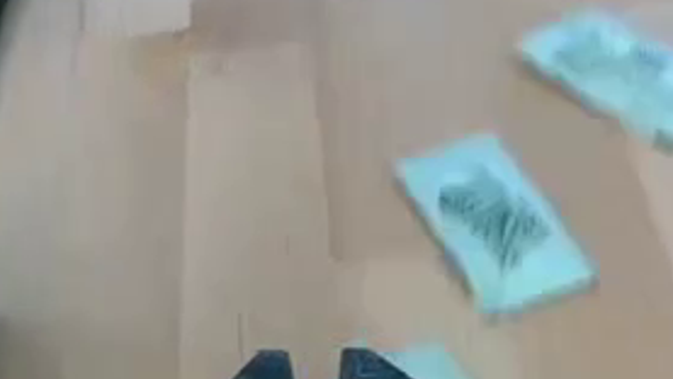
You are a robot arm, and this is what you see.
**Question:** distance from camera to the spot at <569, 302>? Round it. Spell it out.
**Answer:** Twenty-three centimetres

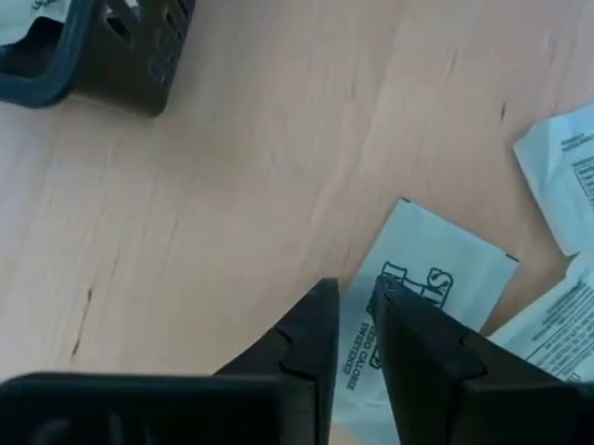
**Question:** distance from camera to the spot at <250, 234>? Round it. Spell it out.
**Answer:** Eleven centimetres

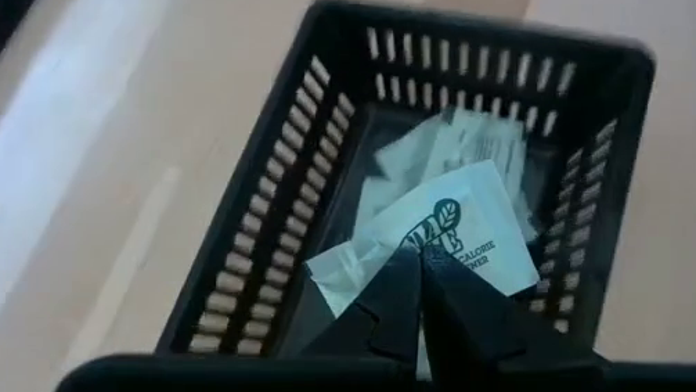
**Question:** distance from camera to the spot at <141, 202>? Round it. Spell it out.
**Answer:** Twenty-two centimetres

